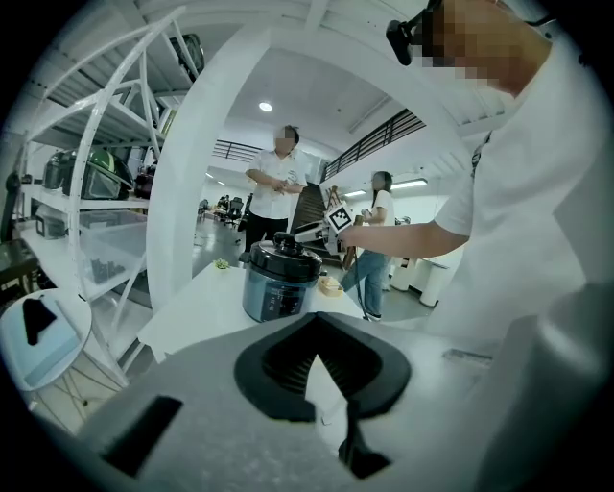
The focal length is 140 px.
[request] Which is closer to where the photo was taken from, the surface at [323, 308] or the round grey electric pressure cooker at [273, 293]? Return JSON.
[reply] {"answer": "round grey electric pressure cooker at [273, 293]"}
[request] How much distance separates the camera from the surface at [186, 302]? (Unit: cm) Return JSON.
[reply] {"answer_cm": 39.0}
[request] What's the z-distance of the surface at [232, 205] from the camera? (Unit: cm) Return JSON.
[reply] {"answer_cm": 500.5}
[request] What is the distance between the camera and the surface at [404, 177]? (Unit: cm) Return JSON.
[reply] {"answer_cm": 311.4}
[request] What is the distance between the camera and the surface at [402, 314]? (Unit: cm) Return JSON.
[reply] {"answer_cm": 168.9}
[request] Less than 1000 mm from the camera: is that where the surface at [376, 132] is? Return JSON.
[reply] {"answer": false}
